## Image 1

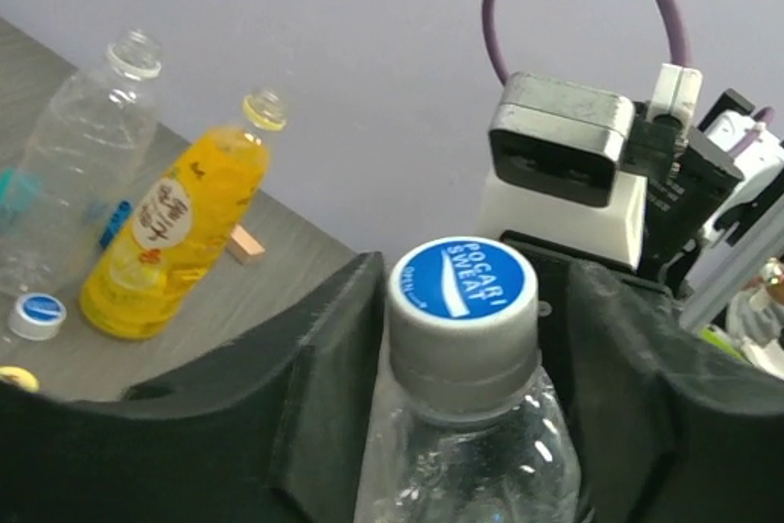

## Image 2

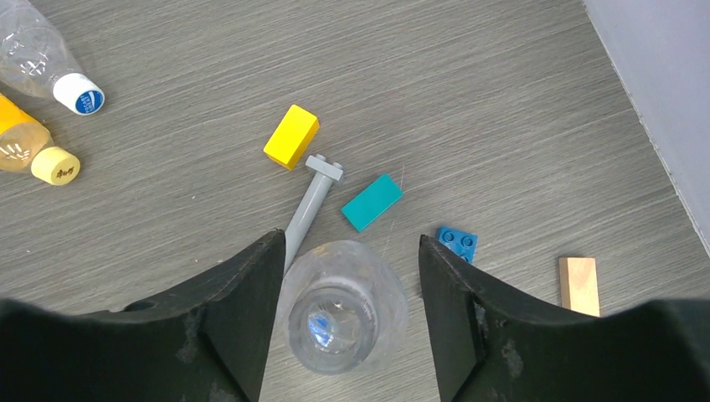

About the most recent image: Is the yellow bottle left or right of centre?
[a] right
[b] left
b
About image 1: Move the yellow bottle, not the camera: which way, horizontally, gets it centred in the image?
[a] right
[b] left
a
